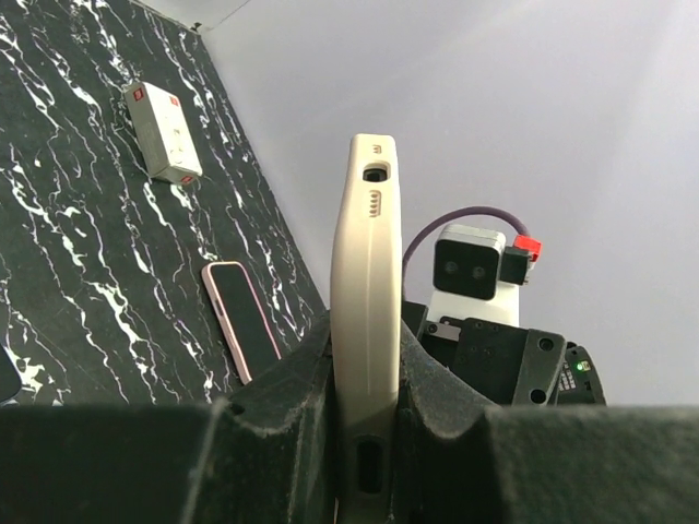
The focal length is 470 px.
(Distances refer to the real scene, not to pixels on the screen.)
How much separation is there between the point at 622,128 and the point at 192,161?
58.1 cm

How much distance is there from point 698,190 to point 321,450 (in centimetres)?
74.6

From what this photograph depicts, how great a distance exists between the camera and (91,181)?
0.462 metres

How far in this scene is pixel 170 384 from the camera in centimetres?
44.5

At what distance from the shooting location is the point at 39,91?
45.3 centimetres

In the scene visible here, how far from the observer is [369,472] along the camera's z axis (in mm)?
92

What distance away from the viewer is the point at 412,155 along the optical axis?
2.465ft

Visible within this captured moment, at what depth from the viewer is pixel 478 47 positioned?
69.5 cm

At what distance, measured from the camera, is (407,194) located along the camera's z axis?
76.4cm

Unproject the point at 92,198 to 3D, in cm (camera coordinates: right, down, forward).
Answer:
(-24.3, -6.0, 45.5)

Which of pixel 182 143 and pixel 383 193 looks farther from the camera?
pixel 182 143

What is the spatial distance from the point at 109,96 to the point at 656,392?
0.839 metres

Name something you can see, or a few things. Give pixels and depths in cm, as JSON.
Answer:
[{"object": "pink case", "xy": [240, 323], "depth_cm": 55.7}]

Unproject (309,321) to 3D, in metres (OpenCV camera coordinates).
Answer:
(-0.060, 0.092, 0.730)

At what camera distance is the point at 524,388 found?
0.247 metres

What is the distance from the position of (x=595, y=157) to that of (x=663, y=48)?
0.162 metres

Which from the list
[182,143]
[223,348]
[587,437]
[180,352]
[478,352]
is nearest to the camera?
[587,437]

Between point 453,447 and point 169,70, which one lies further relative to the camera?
point 169,70
